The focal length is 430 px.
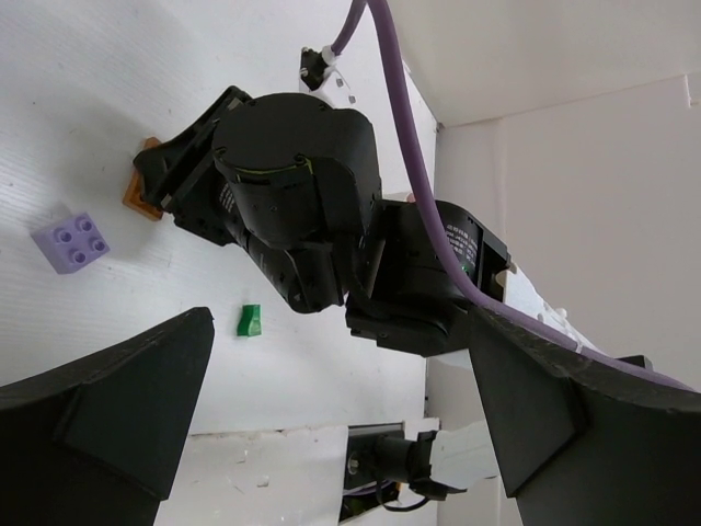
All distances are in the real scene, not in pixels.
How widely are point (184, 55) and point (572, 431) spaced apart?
0.44 meters

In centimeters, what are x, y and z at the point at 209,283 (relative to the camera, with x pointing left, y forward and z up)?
(13.8, 41.0, -1.4)

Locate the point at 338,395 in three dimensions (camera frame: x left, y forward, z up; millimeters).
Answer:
(20, 599, -176)

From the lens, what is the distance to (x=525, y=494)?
10.1cm

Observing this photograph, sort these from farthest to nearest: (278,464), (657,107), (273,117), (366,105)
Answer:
1. (657,107)
2. (366,105)
3. (278,464)
4. (273,117)

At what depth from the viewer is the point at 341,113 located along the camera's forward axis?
0.19 m

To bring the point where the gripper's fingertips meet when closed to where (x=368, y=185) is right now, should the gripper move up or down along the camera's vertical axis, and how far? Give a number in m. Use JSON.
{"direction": "up", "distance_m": 0.057}

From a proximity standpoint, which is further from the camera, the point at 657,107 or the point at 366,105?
the point at 657,107

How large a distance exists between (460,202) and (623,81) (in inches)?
16.36

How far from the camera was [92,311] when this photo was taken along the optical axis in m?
0.31

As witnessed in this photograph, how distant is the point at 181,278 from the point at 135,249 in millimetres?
50

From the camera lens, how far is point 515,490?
0.351 feet

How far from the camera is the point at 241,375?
441mm

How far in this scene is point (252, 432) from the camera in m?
0.45

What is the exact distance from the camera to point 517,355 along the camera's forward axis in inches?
4.08

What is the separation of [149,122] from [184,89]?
0.183 feet

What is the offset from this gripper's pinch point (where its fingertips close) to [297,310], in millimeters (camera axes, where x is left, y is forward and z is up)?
(28, 107, -9)

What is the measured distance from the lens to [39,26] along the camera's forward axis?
0.955ft

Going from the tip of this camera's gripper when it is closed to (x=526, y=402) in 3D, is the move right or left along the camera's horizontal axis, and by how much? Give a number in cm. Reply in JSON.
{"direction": "right", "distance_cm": 4.6}

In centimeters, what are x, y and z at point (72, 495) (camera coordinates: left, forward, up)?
(5.2, 7.8, -4.2)

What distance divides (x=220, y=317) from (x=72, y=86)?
224mm

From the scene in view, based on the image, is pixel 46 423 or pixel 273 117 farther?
pixel 273 117

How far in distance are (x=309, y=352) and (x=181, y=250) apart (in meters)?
0.22

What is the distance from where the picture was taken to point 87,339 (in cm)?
30.9

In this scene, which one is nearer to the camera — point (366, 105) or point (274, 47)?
point (274, 47)

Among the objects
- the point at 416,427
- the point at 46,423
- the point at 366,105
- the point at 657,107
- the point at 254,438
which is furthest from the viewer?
the point at 657,107

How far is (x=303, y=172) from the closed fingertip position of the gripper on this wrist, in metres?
0.07
